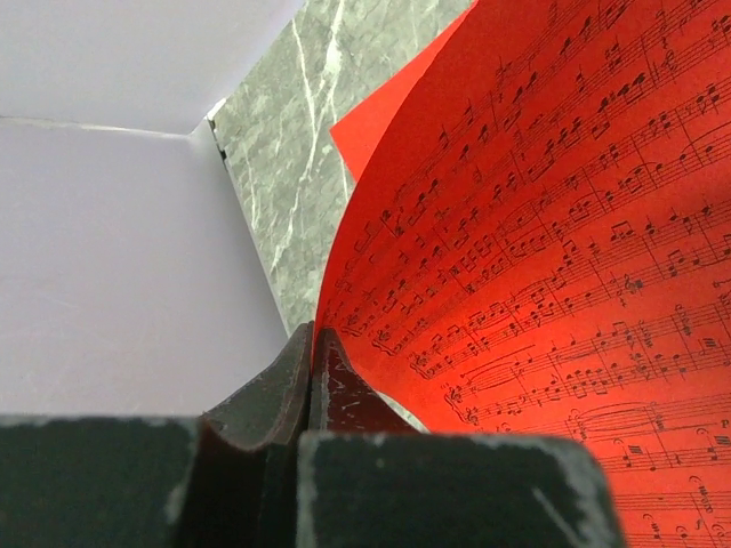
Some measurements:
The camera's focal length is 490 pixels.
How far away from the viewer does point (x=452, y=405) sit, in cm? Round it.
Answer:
Around 25 cm.
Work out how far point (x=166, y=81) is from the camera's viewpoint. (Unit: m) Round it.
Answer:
Around 0.35 m.
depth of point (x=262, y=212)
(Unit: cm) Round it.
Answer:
Around 37 cm.
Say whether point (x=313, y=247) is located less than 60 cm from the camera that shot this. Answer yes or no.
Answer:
Yes.
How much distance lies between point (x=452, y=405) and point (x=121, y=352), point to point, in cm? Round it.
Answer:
Around 23 cm.
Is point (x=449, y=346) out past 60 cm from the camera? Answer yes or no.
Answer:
No.
